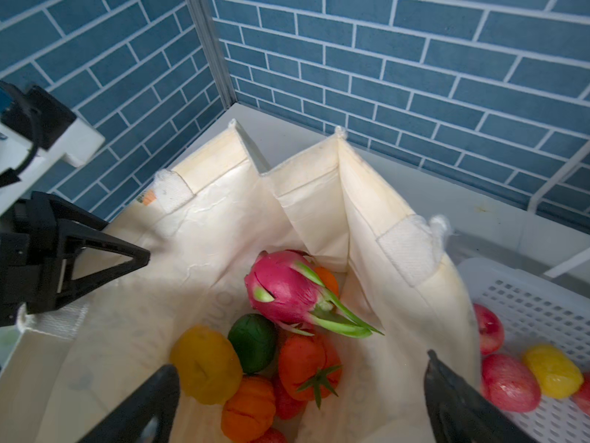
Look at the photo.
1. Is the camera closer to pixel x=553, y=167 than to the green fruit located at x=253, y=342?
Nope
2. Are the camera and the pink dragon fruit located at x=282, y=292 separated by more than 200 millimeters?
Yep
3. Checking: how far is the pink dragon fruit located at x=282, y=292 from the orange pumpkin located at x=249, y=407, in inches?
Roughly 5.0 inches
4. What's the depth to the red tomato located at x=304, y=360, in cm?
Roughly 27.2 centimeters
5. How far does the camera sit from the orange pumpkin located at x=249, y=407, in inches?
Roughly 10.8 inches
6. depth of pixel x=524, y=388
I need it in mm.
Roughly 279 millimeters
